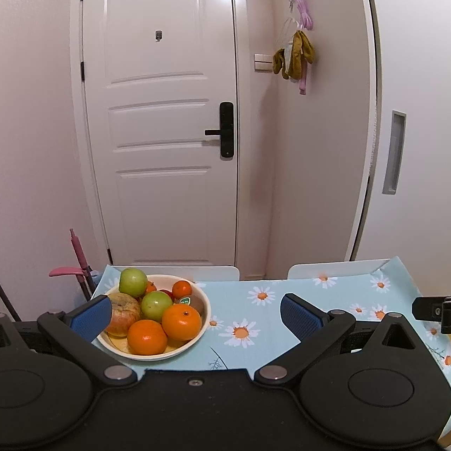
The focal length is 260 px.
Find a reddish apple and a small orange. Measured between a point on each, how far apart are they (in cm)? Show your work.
Reddish apple: pixel (125, 310), depth: about 38.4 cm
Small orange: pixel (147, 338), depth: about 35.2 cm
Difference in the image plane: about 5.0 cm
Depth difference = 38.4 - 35.2 = 3.2 cm
Total distance = sqrt(difference in the image plane^2 + depth difference^2) = sqrt(5.0^2 + 3.2^2) = 5.9 cm
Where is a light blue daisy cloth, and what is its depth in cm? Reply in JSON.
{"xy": [247, 334], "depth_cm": 41.2}
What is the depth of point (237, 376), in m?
0.061
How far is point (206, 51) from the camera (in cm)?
101.7
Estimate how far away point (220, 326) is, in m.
0.432
